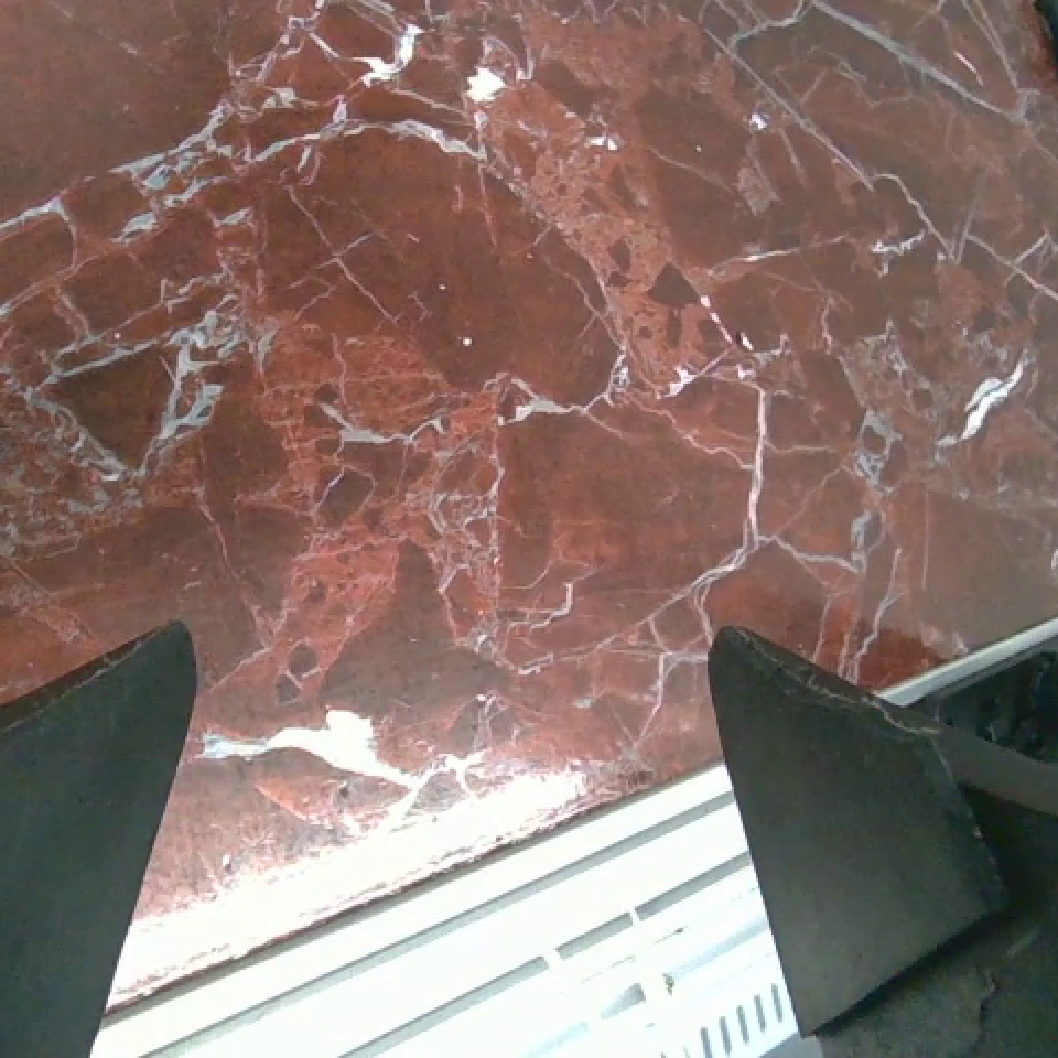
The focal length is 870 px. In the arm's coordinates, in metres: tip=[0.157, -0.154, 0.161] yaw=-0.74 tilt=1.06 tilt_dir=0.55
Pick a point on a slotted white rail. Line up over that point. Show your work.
Slotted white rail: pixel (629, 970)
Where the gripper would land: (228, 634)
Offset right in the picture: about 0.168 m
Offset up in the picture: about -0.142 m
Picture right, in the arm's axes = (cos(yaw), sin(yaw)) = (cos(-0.74), sin(-0.74)) = (0.738, -0.674)
Picture up, in the arm's axes = (-sin(yaw), cos(yaw)) = (0.674, 0.738)
Move = offset right * picture right + offset up * picture up = 0.168 * (0.738, -0.674) + (-0.142) * (0.674, 0.738) = (0.028, -0.218) m
New position = tip + move = (0.157, -0.154) + (0.028, -0.218) = (0.185, -0.372) m
Distance to move = sqrt(0.028^2 + (-0.218)^2) = 0.220 m
Lined up already (within 0.02 m)? 0.220 >= 0.02, so no
